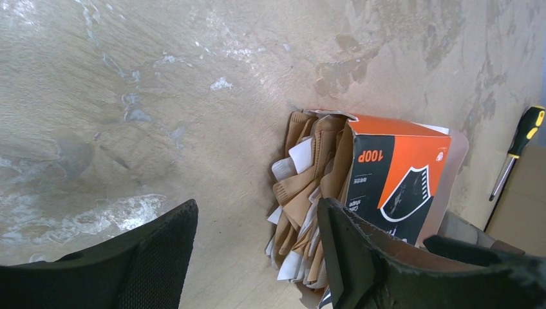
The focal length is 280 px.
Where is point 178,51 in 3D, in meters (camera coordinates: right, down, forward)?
(-0.051, -0.055, 0.142)

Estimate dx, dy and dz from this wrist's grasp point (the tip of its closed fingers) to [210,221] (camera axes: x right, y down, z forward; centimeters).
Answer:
(-3.7, 1.9, 3.7)

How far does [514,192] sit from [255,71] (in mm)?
684

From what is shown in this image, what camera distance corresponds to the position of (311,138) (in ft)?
0.626

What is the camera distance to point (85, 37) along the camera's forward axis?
0.390 feet

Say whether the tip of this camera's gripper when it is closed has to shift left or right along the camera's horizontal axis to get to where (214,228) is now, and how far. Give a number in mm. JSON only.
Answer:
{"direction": "left", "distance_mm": 35}

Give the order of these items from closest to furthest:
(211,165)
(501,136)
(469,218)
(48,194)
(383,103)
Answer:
(48,194) < (211,165) < (383,103) < (501,136) < (469,218)

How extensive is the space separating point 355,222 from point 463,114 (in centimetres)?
35.6

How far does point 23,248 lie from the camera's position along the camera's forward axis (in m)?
0.129

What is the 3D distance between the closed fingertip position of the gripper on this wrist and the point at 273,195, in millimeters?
63

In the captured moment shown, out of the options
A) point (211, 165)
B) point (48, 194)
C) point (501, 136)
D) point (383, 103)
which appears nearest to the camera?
point (48, 194)

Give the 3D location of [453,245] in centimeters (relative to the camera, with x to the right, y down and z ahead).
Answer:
(14.9, 7.5, 23.2)

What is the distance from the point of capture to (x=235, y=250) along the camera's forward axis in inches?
8.12

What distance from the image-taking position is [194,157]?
0.165 metres

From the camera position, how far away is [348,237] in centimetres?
9.4

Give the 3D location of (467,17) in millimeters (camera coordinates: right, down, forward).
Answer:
(210, -154, 301)

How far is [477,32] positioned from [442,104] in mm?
95

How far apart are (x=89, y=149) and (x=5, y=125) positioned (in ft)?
0.099

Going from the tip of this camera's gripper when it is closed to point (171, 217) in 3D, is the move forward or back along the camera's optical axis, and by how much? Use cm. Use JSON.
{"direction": "back", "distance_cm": 4.1}

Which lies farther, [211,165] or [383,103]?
[383,103]

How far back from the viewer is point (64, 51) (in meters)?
0.116

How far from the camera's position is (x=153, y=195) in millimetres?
157

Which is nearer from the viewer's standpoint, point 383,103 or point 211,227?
point 211,227

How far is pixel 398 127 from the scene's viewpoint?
0.208 m

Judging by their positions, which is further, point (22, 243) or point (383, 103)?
point (383, 103)

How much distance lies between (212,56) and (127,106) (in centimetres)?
5.2

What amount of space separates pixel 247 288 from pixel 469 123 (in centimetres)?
37.4
